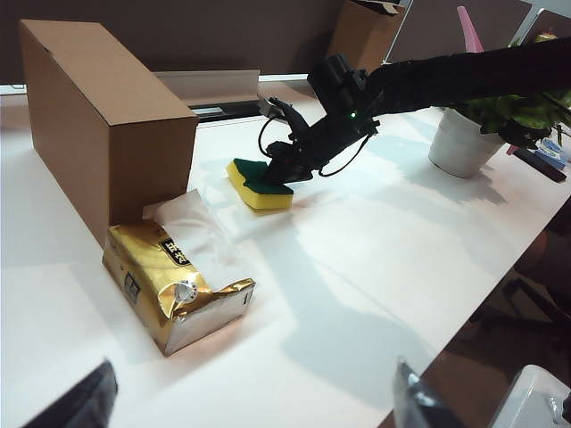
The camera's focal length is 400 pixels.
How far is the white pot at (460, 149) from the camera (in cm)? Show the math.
Actual size ≈ 12.8 cm
Opposite edges: (436, 133), (487, 162)
Size in pixels = sqrt((487 - 436)^2 + (162 - 133)^2) = 59 px
Distance from the camera = focal length * actual size / size in pixels = 400 * 12.8 / 59 = 86.8 cm
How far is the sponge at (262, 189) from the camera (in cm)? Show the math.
Actual size ≈ 10.8 cm
Opposite edges: (233, 159), (280, 208)
Size in pixels = sqrt((280 - 233)^2 + (208 - 159)^2) = 68 px
Distance from the camera = focal length * actual size / size in pixels = 400 * 10.8 / 68 = 63.5 cm
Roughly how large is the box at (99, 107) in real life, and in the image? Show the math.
Actual size ≈ 25.6 cm
Opposite edges: (41, 20), (161, 200)
Size in pixels = sqrt((161 - 41)^2 + (200 - 20)^2) = 216 px
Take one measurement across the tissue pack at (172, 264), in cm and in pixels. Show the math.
Actual size ≈ 13.9 cm
Opposite edges: (143, 220), (216, 329)
Size in pixels = sqrt((216 - 143)^2 + (329 - 220)^2) = 131 px
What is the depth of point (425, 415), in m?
0.079
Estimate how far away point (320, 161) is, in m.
0.604
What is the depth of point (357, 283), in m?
0.558
